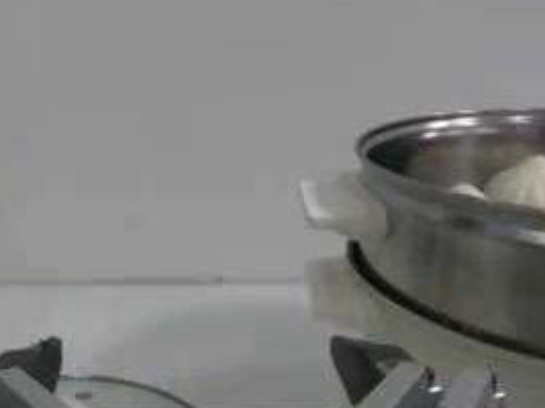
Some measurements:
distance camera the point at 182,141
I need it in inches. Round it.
29 in.
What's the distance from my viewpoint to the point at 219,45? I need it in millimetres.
698 mm.
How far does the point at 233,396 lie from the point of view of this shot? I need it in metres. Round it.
0.56 m.
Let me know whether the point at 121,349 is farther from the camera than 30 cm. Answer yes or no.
Yes.
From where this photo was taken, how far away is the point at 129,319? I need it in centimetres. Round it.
68 cm.
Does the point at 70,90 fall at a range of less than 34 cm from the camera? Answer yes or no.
No.
